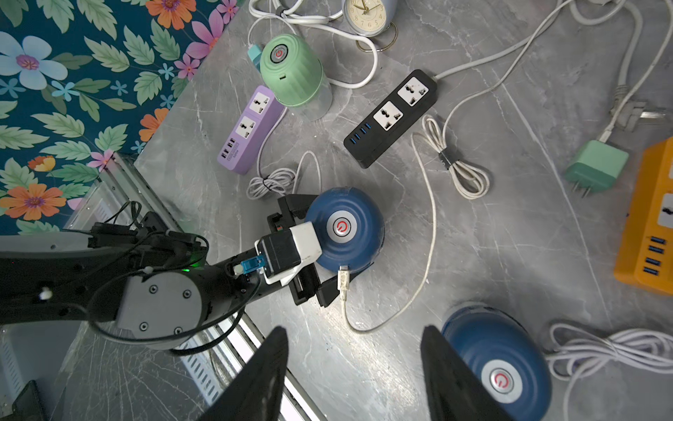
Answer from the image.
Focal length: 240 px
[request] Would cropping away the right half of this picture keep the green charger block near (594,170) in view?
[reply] no
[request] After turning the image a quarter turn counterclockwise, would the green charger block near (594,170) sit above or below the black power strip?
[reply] above
